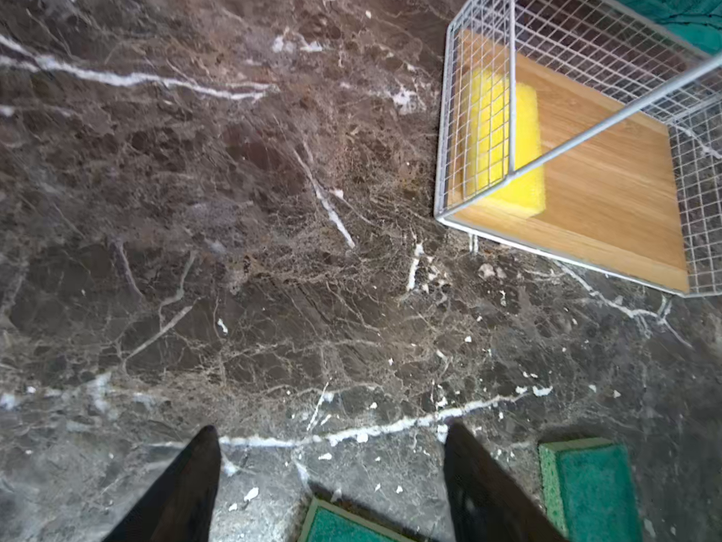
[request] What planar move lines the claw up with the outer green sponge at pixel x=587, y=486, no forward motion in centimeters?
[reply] 19.3 cm to the right, 18.0 cm down
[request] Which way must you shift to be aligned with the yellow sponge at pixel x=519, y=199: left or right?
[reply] Right
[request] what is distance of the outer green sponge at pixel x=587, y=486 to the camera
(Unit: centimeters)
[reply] 26.0 cm
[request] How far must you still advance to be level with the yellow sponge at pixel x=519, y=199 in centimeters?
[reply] 21.1 cm
